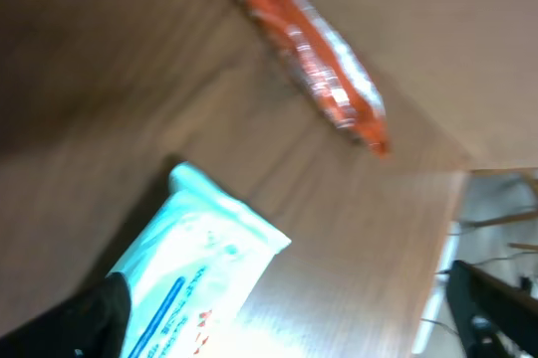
- Moving the pale blue packet horizontally to reach the blurred red-orange wrapper: right or left?
- Right
- Judging by the image, which way, down or up, should the blurred red-orange wrapper go to reach the pale blue packet?
- Down
- Would the fingertips overshoot the blurred red-orange wrapper if the gripper advanced 40 cm?
- Yep
